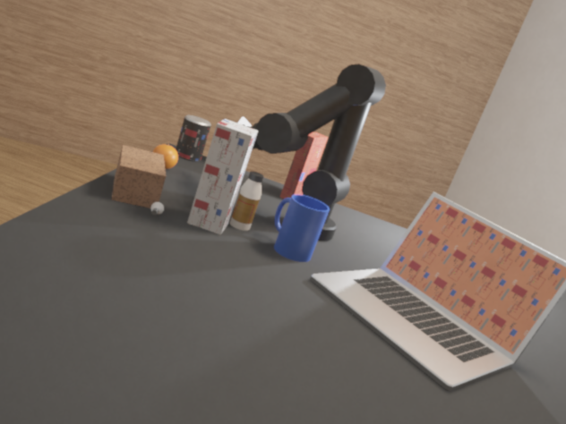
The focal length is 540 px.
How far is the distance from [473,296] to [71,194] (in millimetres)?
782

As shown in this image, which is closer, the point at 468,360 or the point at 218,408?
the point at 218,408

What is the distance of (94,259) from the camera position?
82.9 centimetres

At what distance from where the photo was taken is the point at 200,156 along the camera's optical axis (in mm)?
1504

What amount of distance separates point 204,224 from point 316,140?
0.46 meters

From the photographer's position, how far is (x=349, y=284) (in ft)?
3.38

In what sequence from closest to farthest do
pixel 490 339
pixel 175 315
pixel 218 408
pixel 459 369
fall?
pixel 218 408 → pixel 175 315 → pixel 459 369 → pixel 490 339

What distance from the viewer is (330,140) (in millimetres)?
1192

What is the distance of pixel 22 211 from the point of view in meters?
2.61

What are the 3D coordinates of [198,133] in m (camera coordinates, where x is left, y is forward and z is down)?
(0.226, 1.464, -0.210)

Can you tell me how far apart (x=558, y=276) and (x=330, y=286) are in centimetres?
40.7

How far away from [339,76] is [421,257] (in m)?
0.41

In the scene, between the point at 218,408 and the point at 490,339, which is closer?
the point at 218,408

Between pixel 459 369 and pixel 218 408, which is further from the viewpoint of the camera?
pixel 459 369

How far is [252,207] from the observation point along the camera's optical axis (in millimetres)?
1127

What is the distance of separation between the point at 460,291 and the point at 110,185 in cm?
73.6

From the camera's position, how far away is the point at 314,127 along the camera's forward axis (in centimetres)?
115.1

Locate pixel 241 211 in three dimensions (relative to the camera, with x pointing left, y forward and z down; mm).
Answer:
(86, 1128, -1)

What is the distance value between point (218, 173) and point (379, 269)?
400 mm

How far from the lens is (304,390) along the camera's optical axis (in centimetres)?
69.3

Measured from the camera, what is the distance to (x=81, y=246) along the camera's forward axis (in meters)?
0.85

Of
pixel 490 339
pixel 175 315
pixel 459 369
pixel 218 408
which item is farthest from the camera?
pixel 490 339

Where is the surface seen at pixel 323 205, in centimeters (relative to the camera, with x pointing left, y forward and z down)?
(-8.3, 110.5, -1.4)
